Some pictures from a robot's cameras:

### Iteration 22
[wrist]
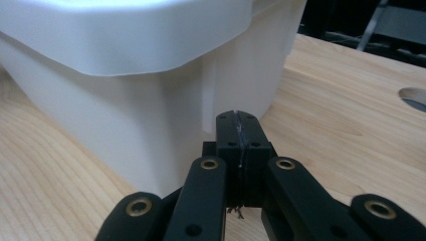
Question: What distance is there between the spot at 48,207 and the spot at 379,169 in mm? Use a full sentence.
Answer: The Euclidean distance from the spot at 48,207 to the spot at 379,169 measures 251 millimeters.


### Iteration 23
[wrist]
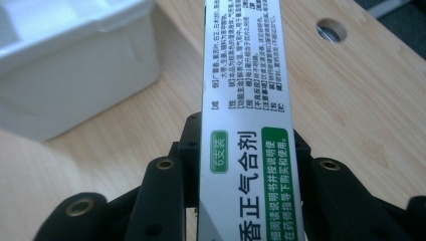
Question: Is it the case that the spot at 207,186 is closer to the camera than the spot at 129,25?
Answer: Yes

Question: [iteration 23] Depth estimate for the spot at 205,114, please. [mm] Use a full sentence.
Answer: The distance from the camera to the spot at 205,114 comes out to 74 millimeters.

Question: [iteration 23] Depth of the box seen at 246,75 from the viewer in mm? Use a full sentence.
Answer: The depth at the box seen at 246,75 is 78 millimeters.


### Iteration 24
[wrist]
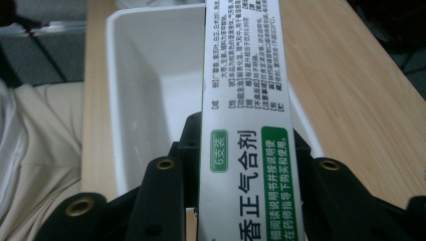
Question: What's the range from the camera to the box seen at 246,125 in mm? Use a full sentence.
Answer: Along the camera's viewing axis, the box seen at 246,125 is 73 millimeters out.

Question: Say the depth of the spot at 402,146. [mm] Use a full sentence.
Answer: The estimated depth of the spot at 402,146 from the camera is 360 millimeters.

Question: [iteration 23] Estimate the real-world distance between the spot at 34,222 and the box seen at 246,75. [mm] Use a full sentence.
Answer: The box seen at 246,75 lies at a distance from the spot at 34,222 of about 253 millimeters.

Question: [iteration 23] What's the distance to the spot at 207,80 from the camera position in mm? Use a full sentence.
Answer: From the lens, the spot at 207,80 is about 78 millimeters away.

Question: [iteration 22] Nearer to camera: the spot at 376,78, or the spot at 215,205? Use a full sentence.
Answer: Measured from the camera, the closer of the spot at 376,78 and the spot at 215,205 is the spot at 215,205.

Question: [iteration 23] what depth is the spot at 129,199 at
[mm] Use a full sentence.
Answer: The distance between the lens and the spot at 129,199 is 69 millimeters.

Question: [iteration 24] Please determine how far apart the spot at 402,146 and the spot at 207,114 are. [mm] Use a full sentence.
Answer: Going straight from the spot at 402,146 to the spot at 207,114 covers 429 millimeters.

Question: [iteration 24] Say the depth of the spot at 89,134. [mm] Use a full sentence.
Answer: The camera sees the spot at 89,134 at a depth of 318 millimeters.

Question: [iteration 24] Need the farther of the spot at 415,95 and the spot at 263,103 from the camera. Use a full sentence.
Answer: As for the spot at 415,95 and the spot at 263,103, the farther away is the spot at 415,95.

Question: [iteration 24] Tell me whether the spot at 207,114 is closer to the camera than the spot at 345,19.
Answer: Yes

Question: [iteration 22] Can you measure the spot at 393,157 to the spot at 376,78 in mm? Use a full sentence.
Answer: The real-world distance between the spot at 393,157 and the spot at 376,78 is approximately 135 millimeters.

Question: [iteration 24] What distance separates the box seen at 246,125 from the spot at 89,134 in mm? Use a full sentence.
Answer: A string stretched from the box seen at 246,125 to the spot at 89,134 would measure 313 millimeters.

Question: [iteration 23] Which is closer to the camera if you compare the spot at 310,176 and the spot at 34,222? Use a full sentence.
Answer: Between the spot at 310,176 and the spot at 34,222, the one more in the foreground is the spot at 310,176.

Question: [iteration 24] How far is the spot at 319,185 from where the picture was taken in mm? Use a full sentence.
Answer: The spot at 319,185 sits 66 millimeters from the camera.

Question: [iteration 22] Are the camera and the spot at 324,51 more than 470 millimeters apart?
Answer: No

